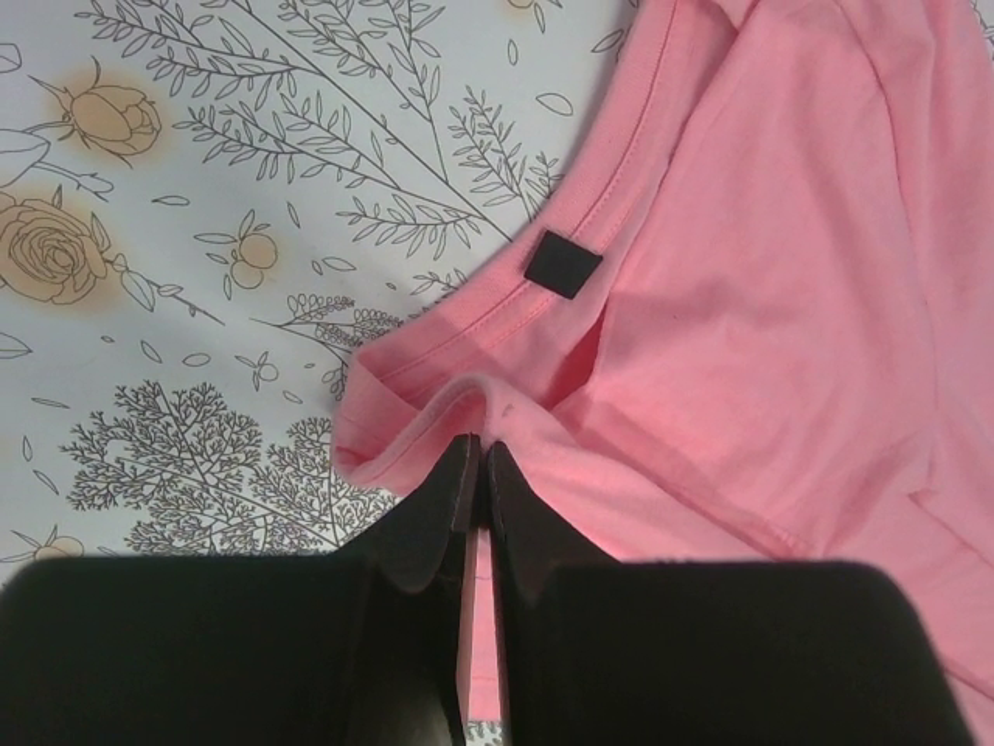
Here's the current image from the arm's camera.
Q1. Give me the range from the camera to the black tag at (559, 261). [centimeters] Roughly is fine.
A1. approximately 18 centimetres

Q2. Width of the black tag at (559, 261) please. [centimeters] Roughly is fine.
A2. approximately 2 centimetres

